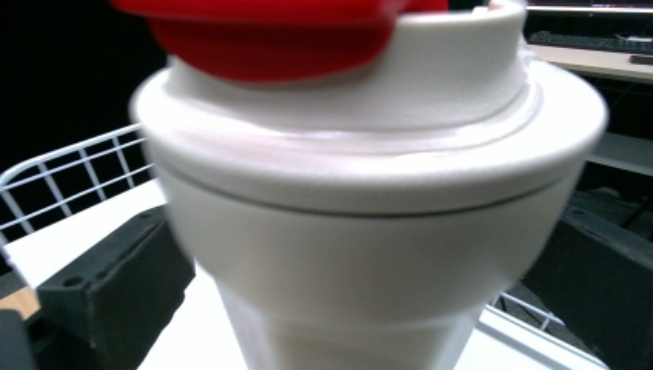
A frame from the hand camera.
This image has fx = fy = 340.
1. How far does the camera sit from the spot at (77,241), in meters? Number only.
0.236
